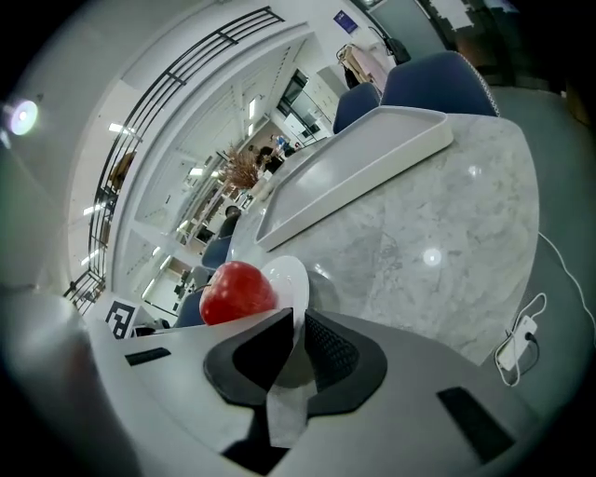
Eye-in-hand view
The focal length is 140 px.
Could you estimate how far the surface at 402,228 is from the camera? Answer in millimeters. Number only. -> 111
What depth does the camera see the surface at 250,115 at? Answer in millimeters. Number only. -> 3385
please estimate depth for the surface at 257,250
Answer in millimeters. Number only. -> 346
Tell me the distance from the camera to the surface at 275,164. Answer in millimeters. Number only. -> 2795
